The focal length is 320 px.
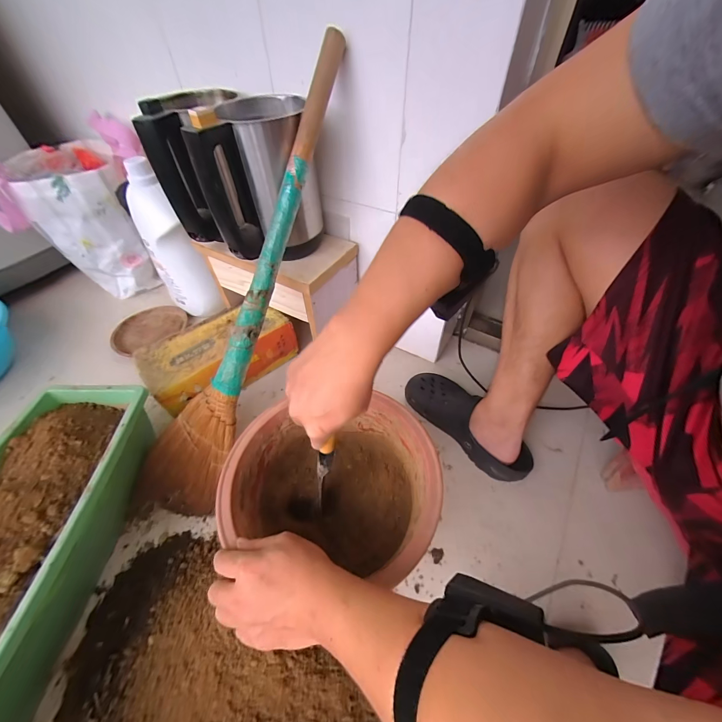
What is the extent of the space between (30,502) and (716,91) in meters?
0.765

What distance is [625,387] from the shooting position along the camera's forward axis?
0.387 meters

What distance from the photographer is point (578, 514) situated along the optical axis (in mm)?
535

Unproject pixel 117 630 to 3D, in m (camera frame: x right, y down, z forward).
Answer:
(-0.329, 0.365, 0.427)

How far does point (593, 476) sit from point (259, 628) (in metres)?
0.594

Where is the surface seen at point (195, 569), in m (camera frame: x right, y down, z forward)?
(-0.248, 0.312, 0.474)

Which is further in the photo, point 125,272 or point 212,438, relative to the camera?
point 125,272

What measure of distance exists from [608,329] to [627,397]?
87 millimetres

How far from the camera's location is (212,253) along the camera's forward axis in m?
0.636

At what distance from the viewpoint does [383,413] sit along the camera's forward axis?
1.565ft

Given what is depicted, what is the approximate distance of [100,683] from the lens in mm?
395

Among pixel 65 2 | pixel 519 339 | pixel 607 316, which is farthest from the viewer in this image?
pixel 65 2

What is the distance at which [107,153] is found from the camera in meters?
0.842

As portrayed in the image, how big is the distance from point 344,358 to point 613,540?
56.2 centimetres

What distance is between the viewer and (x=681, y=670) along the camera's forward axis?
24.5 centimetres

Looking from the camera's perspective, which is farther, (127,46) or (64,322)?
(64,322)

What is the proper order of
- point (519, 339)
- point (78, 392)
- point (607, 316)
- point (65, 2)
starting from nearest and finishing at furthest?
point (607, 316) < point (519, 339) < point (78, 392) < point (65, 2)

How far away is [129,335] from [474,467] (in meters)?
0.890

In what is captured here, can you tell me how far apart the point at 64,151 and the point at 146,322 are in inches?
17.94

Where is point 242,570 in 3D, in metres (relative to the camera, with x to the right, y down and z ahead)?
(-0.113, 0.200, 0.301)

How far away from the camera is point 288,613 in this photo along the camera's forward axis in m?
0.286

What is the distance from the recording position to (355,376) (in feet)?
0.915

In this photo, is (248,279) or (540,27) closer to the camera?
(540,27)
